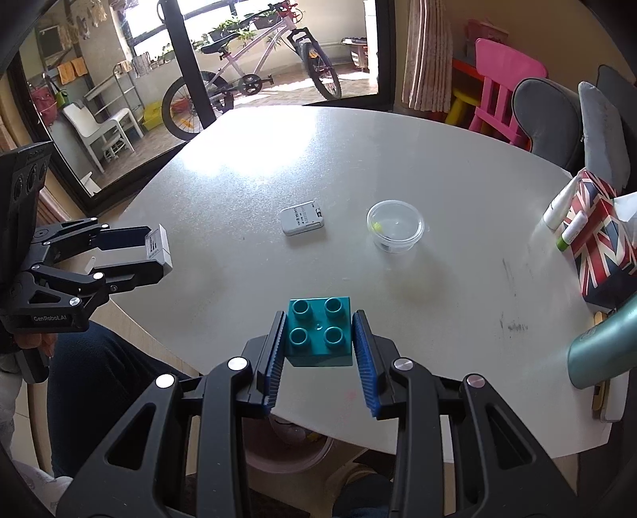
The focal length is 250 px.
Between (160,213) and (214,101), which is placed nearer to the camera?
(160,213)

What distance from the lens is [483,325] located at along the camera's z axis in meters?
0.191

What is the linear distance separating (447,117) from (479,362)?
1.431 meters

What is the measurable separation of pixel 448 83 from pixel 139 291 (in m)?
1.484

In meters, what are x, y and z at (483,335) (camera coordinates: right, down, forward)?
(0.156, 0.073, 0.186)

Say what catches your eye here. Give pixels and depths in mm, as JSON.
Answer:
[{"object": "pink bin", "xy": [287, 448], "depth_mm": 454}, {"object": "teal toy brick", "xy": [319, 331], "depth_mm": 110}]

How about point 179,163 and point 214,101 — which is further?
point 214,101

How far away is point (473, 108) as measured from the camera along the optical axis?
3.149 ft

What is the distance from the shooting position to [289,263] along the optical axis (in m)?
0.257

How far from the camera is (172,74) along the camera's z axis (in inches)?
69.15

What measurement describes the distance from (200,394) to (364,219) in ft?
0.817

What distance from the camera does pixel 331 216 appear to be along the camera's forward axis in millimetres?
285

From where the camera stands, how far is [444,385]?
0.066 meters

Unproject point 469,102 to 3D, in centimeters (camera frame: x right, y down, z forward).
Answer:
(78.2, -80.6, 89.4)

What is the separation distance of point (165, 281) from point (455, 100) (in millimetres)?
1514

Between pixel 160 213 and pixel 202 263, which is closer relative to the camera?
pixel 202 263

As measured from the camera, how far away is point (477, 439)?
40mm

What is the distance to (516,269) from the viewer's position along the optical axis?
21.5cm
